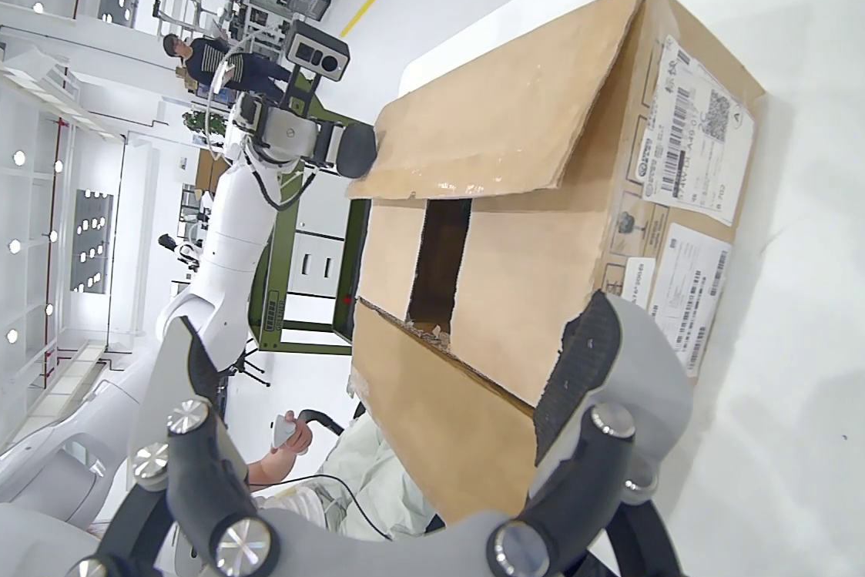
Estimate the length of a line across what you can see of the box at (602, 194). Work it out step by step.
Physical span ≈ 45.3 cm
Edge pixels: (353, 382), (755, 81)
Span in the image = sqrt((755 - 353)^2 + (382 - 81)^2) = 502 px
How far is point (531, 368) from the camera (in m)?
0.219
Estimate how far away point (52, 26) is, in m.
4.462
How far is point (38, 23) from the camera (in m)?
4.344
